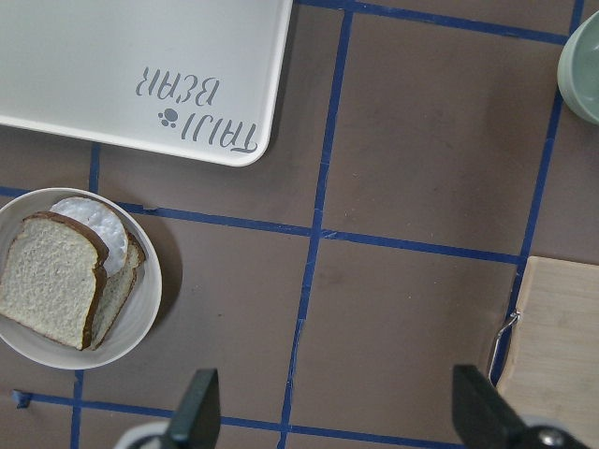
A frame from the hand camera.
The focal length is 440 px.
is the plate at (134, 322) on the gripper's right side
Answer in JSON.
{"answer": false}
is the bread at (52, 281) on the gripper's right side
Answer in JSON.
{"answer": false}
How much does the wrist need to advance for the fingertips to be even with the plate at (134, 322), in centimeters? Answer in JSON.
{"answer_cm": 31.1}
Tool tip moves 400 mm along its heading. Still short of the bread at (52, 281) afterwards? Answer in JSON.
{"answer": false}
